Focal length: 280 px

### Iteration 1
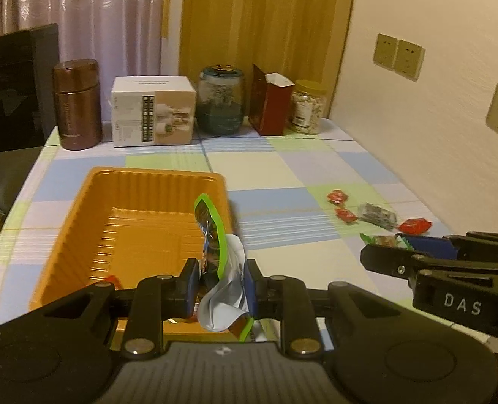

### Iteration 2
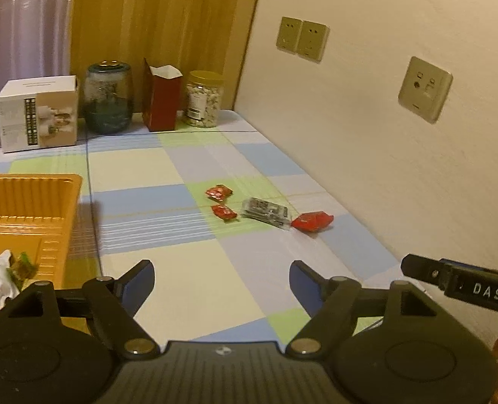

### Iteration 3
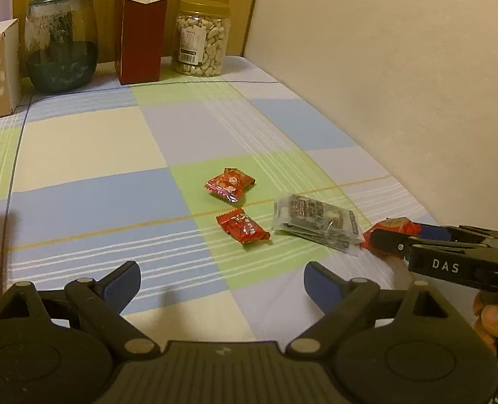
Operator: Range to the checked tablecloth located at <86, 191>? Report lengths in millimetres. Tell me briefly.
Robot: Close to 235 millimetres.
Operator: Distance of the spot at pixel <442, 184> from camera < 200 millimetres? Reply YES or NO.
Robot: NO
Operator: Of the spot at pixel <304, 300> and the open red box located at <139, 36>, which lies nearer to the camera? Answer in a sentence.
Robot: The closer one is the spot at pixel <304, 300>.
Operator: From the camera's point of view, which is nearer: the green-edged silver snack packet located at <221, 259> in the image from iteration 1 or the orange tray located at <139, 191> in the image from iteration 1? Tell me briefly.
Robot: The green-edged silver snack packet, I think.
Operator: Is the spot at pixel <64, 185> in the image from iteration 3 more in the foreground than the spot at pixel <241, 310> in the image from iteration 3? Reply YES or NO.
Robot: NO
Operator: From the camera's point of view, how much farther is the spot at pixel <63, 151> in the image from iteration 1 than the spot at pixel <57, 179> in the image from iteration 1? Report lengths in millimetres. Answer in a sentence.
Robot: It's 81 millimetres farther away.
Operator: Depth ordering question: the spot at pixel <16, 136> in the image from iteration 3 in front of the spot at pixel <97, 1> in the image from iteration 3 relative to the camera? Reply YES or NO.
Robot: YES
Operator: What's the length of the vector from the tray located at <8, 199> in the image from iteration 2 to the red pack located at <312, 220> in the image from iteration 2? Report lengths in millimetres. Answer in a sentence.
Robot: The distance is about 494 millimetres.
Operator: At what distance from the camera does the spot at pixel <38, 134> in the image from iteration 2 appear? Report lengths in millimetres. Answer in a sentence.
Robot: It's 471 millimetres away.
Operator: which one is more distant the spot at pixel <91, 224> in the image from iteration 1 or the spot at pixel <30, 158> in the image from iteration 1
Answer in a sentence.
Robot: The farther one is the spot at pixel <30, 158> in the image from iteration 1.
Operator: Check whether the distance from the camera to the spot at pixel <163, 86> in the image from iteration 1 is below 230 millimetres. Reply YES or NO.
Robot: NO
